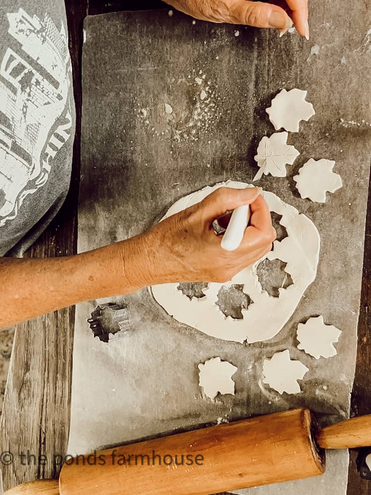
Operator: How long does the maple leaf clay cutout at <274, 155> measure from end to end?
Robot: Approx. 5.2 cm
Operator: Check whether the width of the rolled clay slab is under 20 cm.
Robot: Yes
Operator: I'd like to know the width of the maple leaf clay cutout at <274, 155>.
Robot: Approx. 3.4 cm
